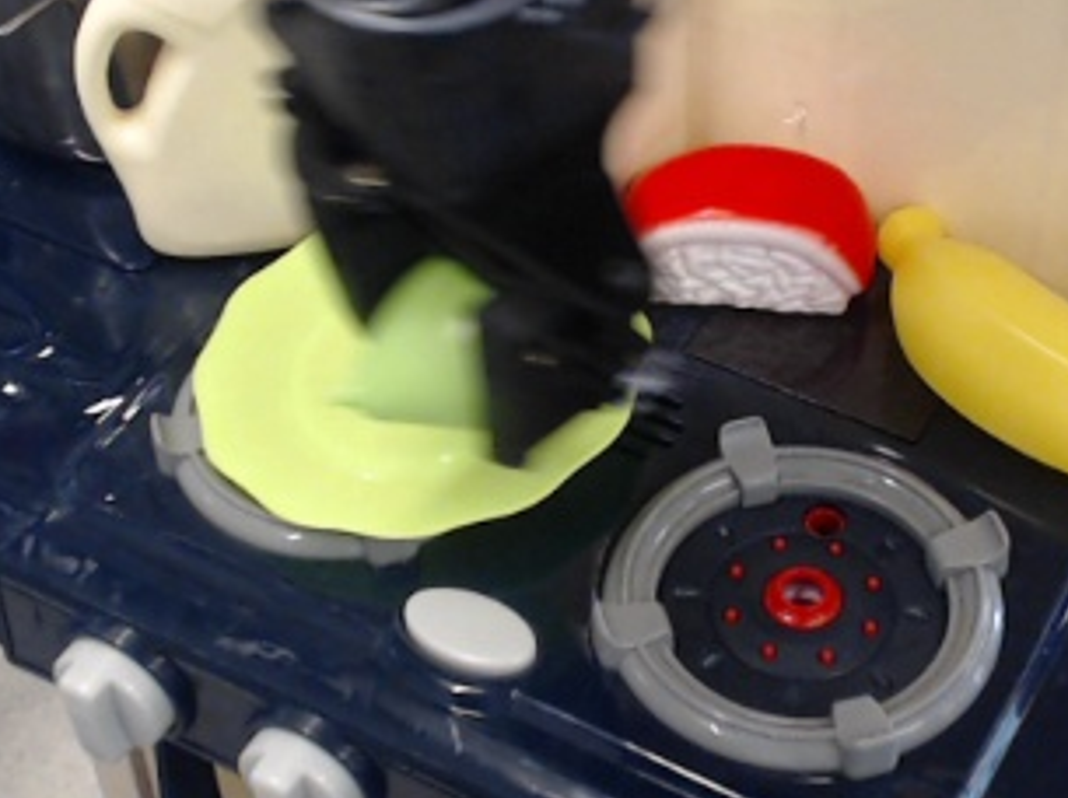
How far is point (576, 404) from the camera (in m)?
0.404
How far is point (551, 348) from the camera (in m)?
0.366
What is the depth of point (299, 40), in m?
0.386
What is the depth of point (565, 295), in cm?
36.5
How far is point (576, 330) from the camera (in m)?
0.368
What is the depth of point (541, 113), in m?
0.363
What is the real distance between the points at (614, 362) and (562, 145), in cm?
4.0
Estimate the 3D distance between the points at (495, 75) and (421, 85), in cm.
1.2
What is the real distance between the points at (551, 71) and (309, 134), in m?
0.059
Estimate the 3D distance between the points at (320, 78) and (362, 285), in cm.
5.3
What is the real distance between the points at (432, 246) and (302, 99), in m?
0.047
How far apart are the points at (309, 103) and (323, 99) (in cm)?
0.3
